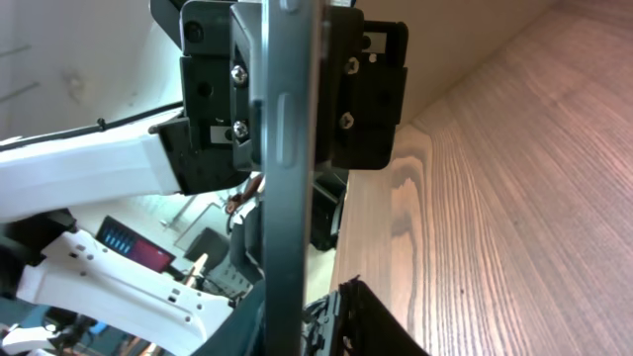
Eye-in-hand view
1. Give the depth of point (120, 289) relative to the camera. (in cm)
~31.6 cm.
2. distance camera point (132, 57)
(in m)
~2.333 m.
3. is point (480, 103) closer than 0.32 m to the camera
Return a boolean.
False
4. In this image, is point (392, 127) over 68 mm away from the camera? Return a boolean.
True
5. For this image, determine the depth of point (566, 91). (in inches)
~15.5 in.
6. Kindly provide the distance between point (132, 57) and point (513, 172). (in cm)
~265.1 cm.
